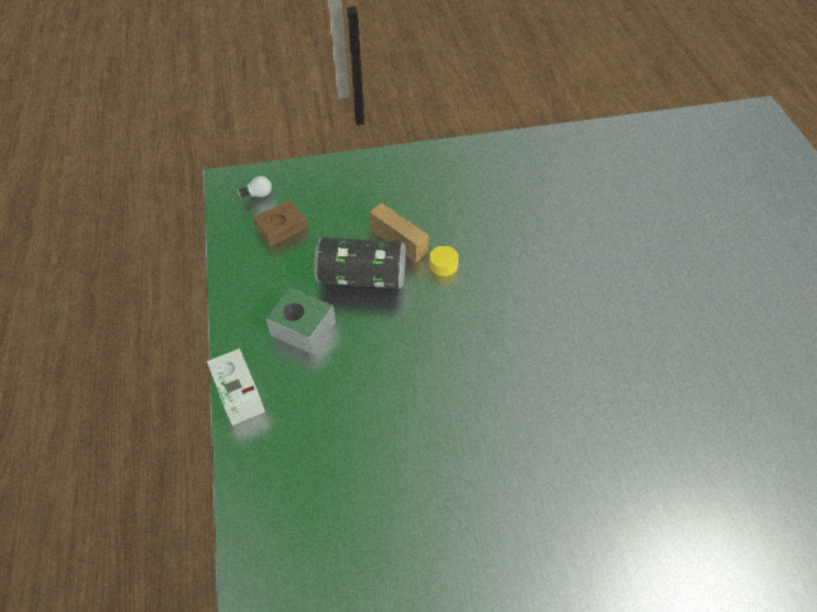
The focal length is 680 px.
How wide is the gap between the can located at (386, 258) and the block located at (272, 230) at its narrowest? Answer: 3 inches
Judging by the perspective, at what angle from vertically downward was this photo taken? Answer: 36 deg
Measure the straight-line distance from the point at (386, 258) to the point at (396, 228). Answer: 3 inches
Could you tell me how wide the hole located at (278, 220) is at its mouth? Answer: 1 inch
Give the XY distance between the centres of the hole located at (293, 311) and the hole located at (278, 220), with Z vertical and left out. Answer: 7 inches
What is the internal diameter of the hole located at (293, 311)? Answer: 1 inch
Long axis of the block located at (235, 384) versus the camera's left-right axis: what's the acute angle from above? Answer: 63 deg
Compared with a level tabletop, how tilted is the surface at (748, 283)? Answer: 0 deg
